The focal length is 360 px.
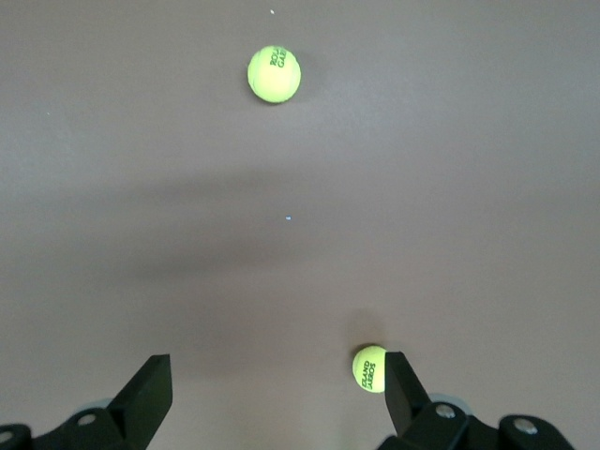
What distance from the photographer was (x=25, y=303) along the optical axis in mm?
564

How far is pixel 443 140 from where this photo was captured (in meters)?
0.528

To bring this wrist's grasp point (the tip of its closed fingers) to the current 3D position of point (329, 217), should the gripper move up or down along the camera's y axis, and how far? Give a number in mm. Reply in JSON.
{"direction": "up", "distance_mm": 73}

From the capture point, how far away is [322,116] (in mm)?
515

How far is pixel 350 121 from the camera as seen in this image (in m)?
0.518

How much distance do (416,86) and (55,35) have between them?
49.3 centimetres

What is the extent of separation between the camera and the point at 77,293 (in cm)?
56.3

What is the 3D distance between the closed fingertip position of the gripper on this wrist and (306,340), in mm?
452

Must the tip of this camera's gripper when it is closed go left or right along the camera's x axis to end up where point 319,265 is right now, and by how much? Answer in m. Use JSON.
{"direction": "right", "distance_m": 0.037}

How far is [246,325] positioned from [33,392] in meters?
0.377

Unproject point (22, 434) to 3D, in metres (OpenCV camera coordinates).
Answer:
(-0.073, 0.054, 0.094)

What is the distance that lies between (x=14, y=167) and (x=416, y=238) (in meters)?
0.601

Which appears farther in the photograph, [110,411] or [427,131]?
[427,131]

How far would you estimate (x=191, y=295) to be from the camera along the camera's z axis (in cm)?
57.0

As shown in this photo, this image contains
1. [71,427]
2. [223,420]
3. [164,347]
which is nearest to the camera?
[71,427]

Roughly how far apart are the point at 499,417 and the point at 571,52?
606 millimetres

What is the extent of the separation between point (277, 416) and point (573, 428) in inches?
21.26

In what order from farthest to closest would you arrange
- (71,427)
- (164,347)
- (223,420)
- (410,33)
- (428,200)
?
(223,420) → (164,347) → (428,200) → (410,33) → (71,427)

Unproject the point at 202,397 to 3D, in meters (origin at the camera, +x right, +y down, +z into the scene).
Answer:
(-0.169, 0.291, 0.614)

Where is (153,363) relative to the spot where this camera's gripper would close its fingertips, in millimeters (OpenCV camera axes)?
(-51, -3, -15)

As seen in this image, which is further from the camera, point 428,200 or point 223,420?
point 223,420

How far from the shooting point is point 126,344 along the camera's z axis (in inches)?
23.08

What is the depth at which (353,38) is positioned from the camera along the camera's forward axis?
0.492 m

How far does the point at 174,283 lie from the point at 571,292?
644mm

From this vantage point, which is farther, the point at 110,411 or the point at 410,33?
the point at 410,33

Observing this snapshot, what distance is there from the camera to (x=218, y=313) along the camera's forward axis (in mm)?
579

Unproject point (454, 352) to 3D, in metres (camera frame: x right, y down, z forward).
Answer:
(0.258, 0.213, 0.612)
